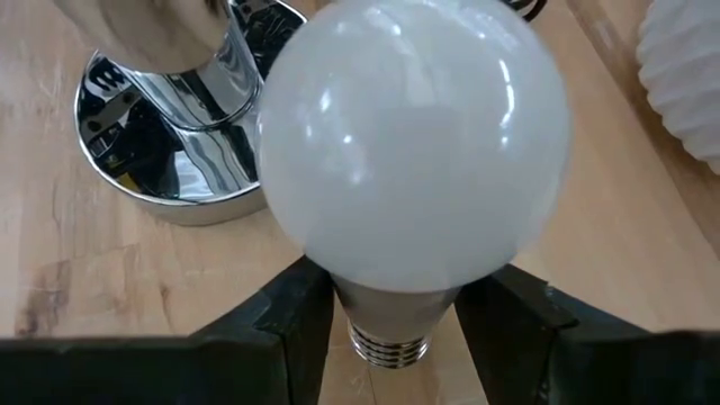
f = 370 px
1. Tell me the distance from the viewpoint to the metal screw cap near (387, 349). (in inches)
4.1 in
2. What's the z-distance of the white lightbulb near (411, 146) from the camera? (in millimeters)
55 mm
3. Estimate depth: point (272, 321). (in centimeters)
6.3 cm
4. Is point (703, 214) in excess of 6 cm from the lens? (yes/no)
yes
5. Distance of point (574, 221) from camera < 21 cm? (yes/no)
yes
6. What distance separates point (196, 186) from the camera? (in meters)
0.127 m
